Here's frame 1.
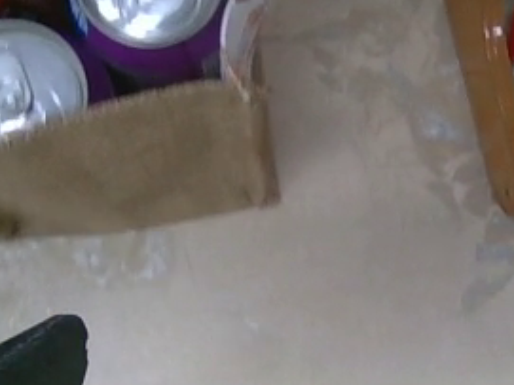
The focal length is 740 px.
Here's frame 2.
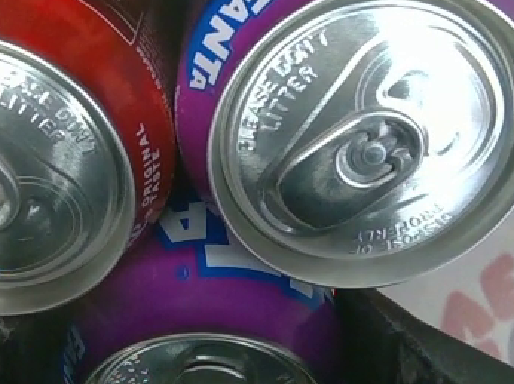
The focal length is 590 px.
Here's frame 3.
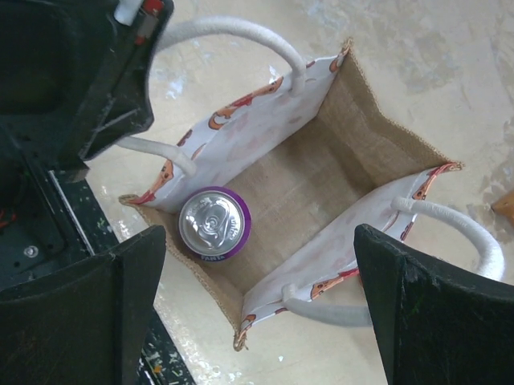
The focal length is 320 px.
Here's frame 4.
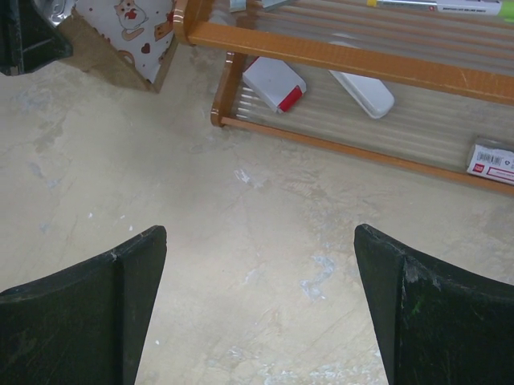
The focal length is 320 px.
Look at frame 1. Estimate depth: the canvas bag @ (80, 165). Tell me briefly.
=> Seen from the camera, the canvas bag @ (80, 165) lies at a depth of 0.265 m.
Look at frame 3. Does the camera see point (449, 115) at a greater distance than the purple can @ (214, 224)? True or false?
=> true
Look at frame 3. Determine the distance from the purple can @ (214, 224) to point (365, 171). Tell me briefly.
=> distance from the purple can @ (214, 224) to point (365, 171) is roughly 0.200 m
